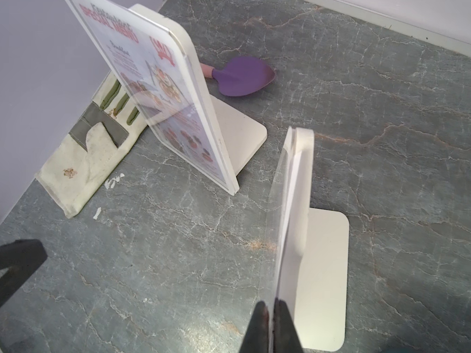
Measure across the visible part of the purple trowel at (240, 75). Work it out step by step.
Actual size ~ 9.9 cm
Opposite edges: (216, 80), (274, 70)
Apparent size = sqrt((274 - 216)**2 + (80 - 70)**2) = 59 px
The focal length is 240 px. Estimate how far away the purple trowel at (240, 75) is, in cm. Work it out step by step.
Depth = focal length * actual size / apparent size = 240 * 9.9 / 59 = 40.3 cm
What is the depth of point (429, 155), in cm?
30.1
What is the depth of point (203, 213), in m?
0.34
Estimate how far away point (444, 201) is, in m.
0.28
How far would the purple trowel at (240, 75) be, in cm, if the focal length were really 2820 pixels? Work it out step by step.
Depth = focal length * actual size / apparent size = 2820 * 9.9 / 59 = 473.2 cm
